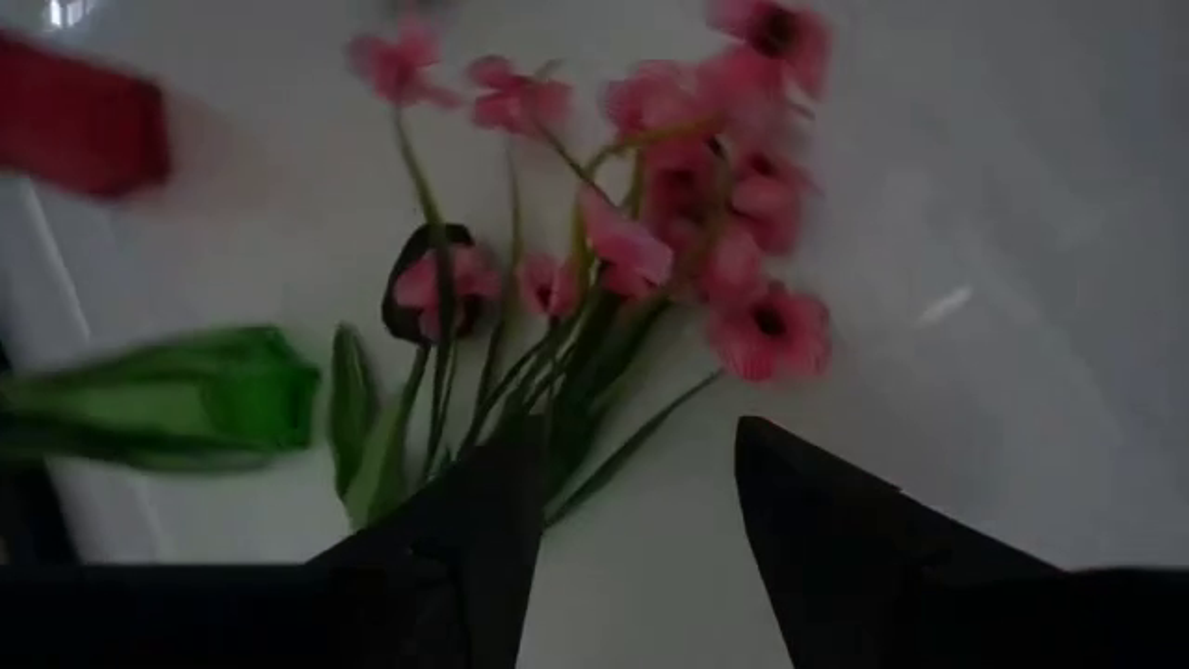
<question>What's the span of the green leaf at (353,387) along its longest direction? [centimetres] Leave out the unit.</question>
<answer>6.2</answer>
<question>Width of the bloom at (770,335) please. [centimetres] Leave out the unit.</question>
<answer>3.8</answer>
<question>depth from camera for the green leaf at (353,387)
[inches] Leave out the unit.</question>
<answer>9.8</answer>
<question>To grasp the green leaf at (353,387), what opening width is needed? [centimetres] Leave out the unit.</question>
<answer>1.8</answer>
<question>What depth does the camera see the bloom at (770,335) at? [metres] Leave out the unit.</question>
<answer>0.188</answer>
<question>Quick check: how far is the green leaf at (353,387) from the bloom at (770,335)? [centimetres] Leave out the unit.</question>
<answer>16.8</answer>
